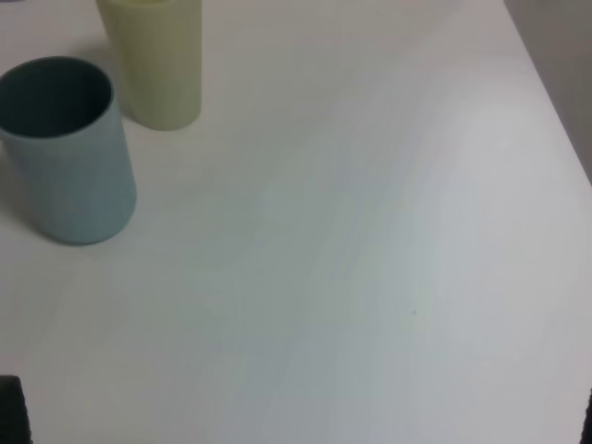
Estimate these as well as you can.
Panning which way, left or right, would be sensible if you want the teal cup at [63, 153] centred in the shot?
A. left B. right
A. left
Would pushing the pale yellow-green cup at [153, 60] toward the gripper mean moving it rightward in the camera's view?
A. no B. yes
B. yes
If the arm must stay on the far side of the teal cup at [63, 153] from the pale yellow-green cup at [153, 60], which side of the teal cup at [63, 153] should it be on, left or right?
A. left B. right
A. left
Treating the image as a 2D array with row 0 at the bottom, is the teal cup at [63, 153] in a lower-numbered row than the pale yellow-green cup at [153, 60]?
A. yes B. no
A. yes
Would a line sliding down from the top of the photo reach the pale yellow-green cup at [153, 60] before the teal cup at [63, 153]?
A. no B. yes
B. yes
